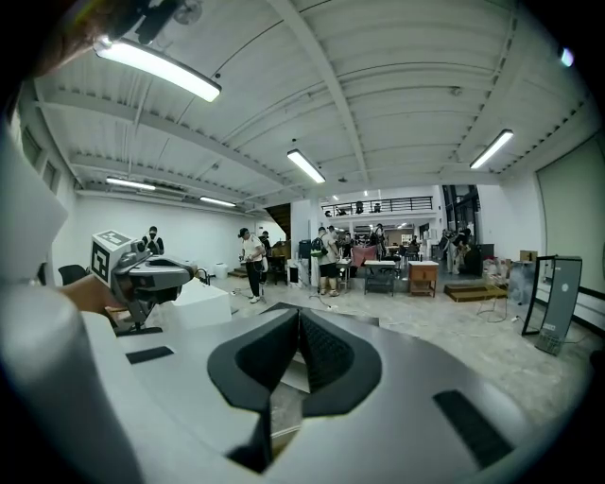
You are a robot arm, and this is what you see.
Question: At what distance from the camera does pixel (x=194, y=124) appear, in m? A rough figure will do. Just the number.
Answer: 1.3

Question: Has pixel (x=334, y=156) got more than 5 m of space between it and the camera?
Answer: No.

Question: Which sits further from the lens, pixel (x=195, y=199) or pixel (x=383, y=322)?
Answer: pixel (x=195, y=199)

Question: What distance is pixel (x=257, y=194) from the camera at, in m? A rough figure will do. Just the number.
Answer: 4.3

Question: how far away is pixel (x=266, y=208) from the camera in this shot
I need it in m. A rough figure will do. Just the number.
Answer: 5.1

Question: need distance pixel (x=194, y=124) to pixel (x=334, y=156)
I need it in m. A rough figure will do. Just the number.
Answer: 2.3

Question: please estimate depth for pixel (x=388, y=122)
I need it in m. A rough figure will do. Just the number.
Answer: 1.4

